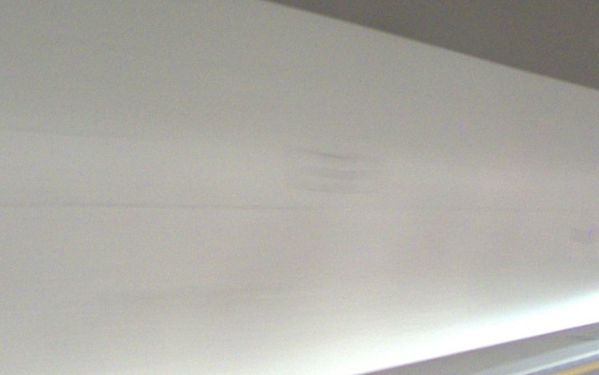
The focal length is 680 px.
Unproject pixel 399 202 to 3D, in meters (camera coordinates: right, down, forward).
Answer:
(0.97, 0.15, 6.60)

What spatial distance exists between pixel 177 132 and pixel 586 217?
6.18m

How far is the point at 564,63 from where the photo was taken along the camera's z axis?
822 cm

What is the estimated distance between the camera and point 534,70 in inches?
311

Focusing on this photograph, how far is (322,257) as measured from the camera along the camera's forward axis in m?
5.87

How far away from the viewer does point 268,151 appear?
5637 mm

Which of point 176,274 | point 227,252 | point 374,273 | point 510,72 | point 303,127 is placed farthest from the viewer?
point 510,72

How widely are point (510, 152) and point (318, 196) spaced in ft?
9.86

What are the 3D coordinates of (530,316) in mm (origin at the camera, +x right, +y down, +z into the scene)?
(2607, 1399, 7573)

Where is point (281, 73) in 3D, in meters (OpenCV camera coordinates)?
(-0.15, -0.90, 5.66)

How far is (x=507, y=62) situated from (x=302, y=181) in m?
3.13

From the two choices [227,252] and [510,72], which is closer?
[227,252]

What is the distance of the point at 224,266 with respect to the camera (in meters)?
5.20

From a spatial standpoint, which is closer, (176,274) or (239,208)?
(176,274)

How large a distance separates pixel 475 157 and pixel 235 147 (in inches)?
124

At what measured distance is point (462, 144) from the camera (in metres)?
7.24

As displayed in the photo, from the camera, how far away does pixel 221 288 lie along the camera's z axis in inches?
203

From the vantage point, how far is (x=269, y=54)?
5.52 meters

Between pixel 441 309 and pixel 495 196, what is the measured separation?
5.43ft

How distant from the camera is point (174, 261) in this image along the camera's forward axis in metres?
4.95

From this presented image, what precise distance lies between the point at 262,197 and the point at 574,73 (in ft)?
16.3

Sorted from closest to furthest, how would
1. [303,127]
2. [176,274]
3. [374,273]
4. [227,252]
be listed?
[176,274] → [227,252] → [303,127] → [374,273]
